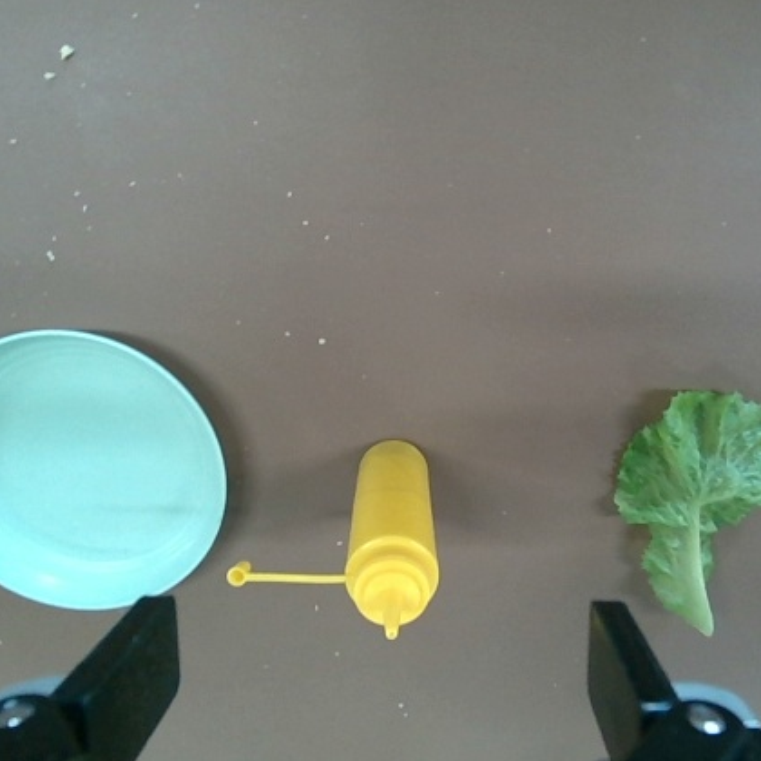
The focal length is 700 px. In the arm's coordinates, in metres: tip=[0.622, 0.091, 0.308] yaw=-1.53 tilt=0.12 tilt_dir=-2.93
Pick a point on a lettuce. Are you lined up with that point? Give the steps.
Lettuce: at (696, 481)
Spot straight below the gripper: (404, 344)
Error right in the image ≈ 0.193 m
Error up in the image ≈ -0.093 m
Image right, in the arm's axes = (cos(yaw), sin(yaw)) = (cos(-1.53), sin(-1.53)) = (0.041, -0.999)
Image up, in the arm's axes = (-sin(yaw), cos(yaw)) = (0.999, 0.041)
Move = error right × image right + error up × image up = 0.193 × (0.041, -0.999) + (-0.093) × (0.999, 0.041) = (-0.085, -0.197) m
New position = tip + move = (0.622, 0.091) + (-0.085, -0.197) = (0.537, -0.106) m
Distance to move = √((-0.085)² + (-0.197)²) = 0.215 m
Lined up (within 0.02 m)? 0.215 ≥ 0.02, so no
